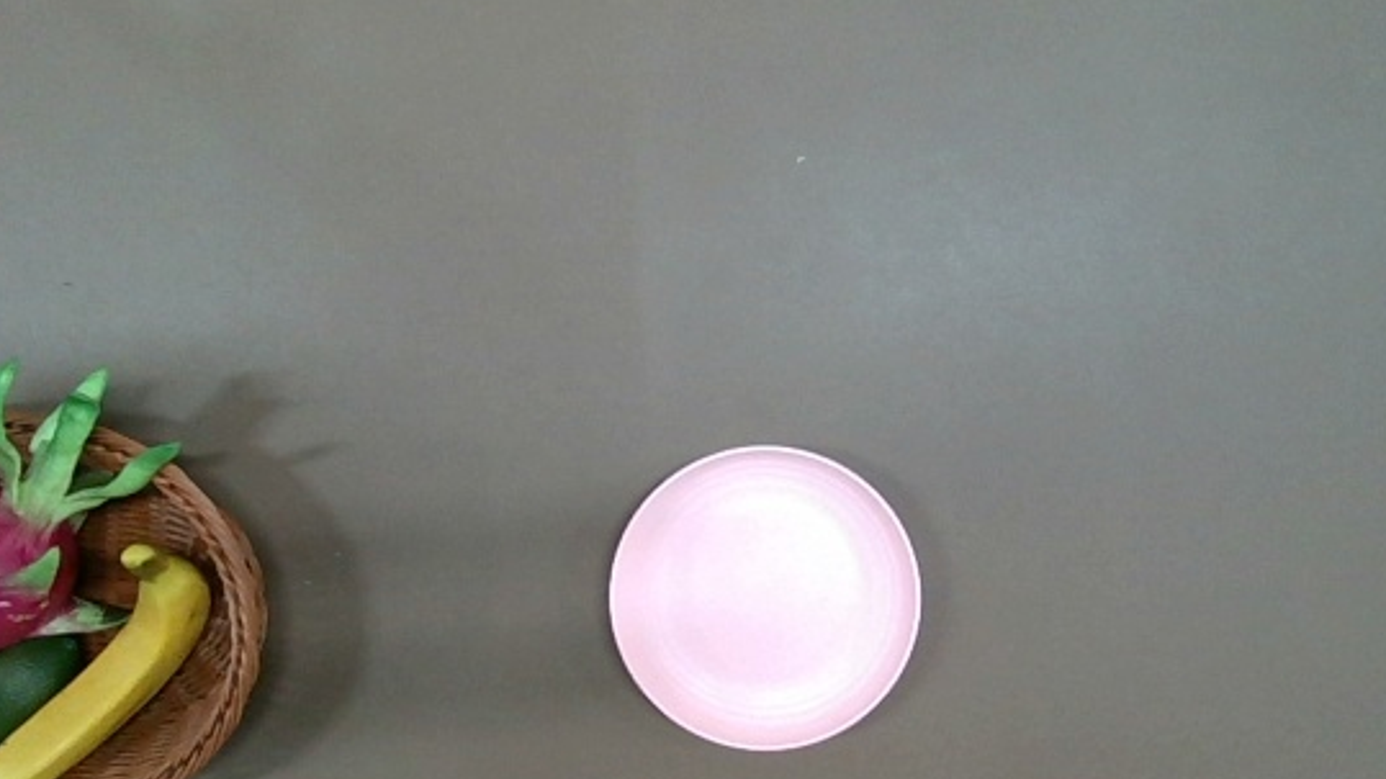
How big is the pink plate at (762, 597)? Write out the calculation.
Actual size: about 19.9 cm
Opposite edges: (617, 648), (912, 549)
Size in pixels = sqrt((912 - 617)^2 + (648 - 549)^2) = 311 px
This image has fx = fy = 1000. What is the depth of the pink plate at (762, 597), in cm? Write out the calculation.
Depth = focal length * actual size / size in pixels = 1000 * 19.9 / 311 = 64.0 cm
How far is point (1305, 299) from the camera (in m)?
0.622
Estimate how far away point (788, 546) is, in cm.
63.9
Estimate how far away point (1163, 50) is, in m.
0.610
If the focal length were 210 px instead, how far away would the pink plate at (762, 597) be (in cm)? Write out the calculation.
Depth = focal length * actual size / size in pixels = 210 * 19.9 / 311 = 13.4 cm
